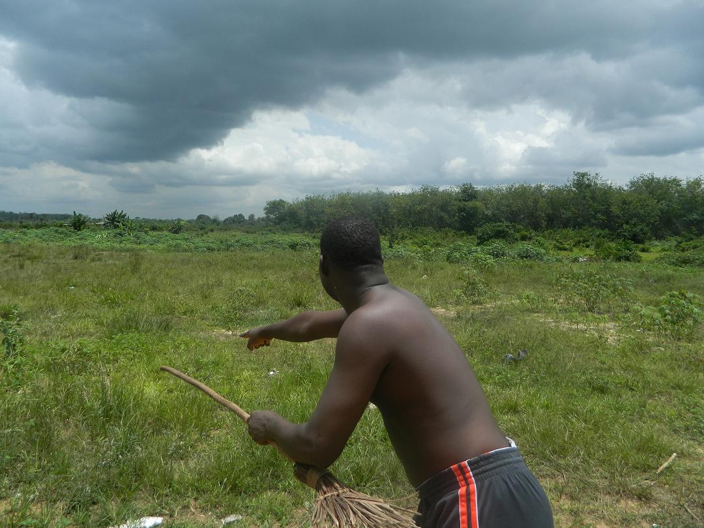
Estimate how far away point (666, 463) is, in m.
3.49
